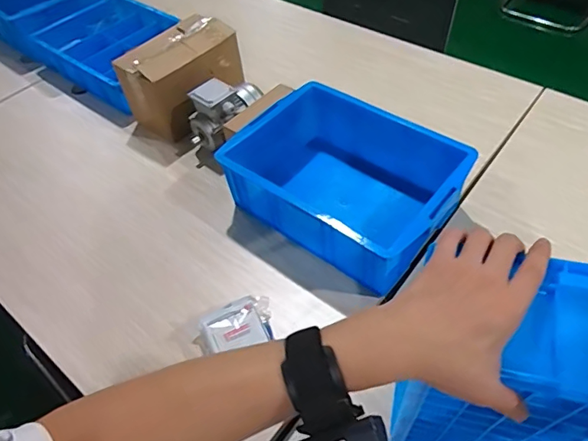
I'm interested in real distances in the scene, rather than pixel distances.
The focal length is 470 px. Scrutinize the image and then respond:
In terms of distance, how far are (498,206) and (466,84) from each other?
1.519 ft

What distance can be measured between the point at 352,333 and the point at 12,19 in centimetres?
204.0

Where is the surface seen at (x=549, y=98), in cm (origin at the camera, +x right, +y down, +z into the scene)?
(63.6, -30.4, 113.7)

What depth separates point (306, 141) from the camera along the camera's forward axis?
107.7 cm

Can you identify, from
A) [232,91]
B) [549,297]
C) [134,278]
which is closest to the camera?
[549,297]

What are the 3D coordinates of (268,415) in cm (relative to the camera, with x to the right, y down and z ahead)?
(-1.6, 12.4, 30.5)

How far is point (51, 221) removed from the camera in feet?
3.847

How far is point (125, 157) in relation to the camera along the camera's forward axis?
1231mm

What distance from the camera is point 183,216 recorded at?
1027mm

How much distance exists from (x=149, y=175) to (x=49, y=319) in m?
0.378

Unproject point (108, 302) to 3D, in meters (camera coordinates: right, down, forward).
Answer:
(-0.386, 0.170, 1.009)

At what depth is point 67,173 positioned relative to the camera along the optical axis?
123.1 cm

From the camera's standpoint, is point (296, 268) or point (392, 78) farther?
point (392, 78)

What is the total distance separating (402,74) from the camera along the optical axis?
4.410 feet

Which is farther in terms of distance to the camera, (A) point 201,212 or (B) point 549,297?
(A) point 201,212

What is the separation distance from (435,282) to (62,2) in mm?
2028

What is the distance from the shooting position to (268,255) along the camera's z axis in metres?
0.951

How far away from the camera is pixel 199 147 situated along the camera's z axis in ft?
3.873

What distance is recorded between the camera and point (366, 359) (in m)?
0.308

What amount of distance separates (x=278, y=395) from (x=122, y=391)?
0.347 ft

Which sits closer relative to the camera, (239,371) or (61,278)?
(239,371)

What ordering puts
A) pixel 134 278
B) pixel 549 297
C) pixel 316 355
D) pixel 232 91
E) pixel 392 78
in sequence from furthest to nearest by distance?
pixel 392 78
pixel 232 91
pixel 134 278
pixel 549 297
pixel 316 355

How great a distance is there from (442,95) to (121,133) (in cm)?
88.3
